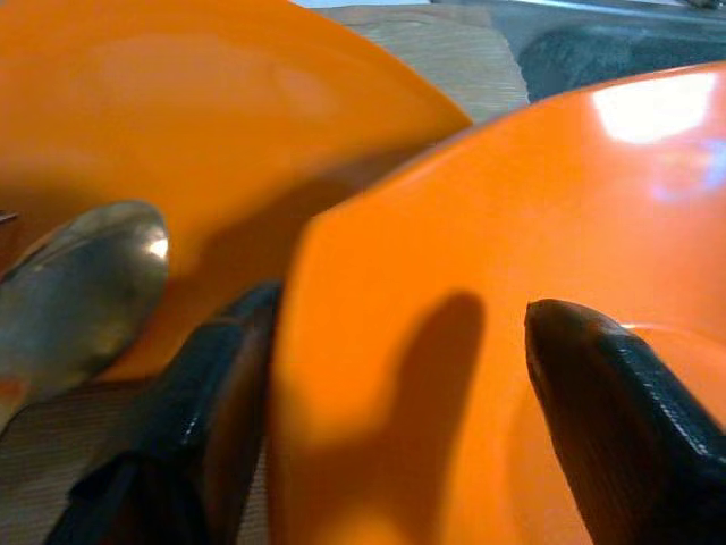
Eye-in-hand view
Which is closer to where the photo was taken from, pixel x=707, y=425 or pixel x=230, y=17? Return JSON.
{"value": "pixel x=707, y=425"}
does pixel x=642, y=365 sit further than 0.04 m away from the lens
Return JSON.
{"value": true}
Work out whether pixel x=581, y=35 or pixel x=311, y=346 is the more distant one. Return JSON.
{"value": "pixel x=581, y=35"}
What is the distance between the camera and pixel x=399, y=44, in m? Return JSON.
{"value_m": 0.265}
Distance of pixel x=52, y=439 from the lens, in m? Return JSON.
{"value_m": 0.120}
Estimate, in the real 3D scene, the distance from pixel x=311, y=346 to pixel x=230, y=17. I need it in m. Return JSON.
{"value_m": 0.227}
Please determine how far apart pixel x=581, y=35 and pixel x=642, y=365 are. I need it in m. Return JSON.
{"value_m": 0.371}
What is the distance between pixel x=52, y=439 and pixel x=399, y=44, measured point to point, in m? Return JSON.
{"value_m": 0.249}
